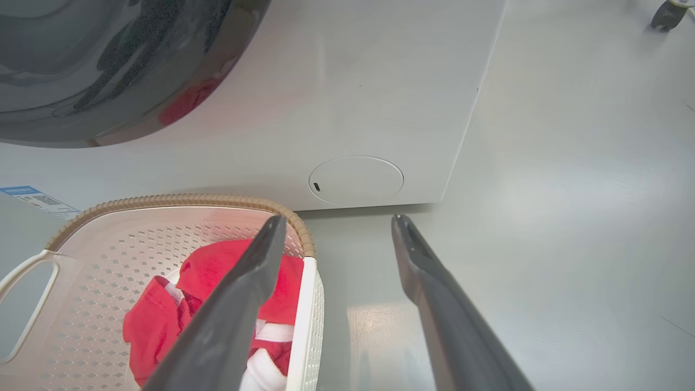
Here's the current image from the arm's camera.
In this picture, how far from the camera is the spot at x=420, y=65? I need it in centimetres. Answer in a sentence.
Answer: Relative to the camera, the spot at x=420, y=65 sits at a depth of 19.1 centimetres.
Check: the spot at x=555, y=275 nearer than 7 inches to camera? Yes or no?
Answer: no
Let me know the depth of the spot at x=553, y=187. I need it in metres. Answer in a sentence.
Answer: From the lens, the spot at x=553, y=187 is about 0.368 metres away.
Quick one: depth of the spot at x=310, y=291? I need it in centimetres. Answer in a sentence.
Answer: The z-distance from the camera to the spot at x=310, y=291 is 21.0 centimetres.
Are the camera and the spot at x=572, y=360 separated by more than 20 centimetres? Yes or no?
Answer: yes
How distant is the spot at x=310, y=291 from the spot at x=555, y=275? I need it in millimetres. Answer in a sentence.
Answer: The distance from the spot at x=555, y=275 to the spot at x=310, y=291 is 294 millimetres.
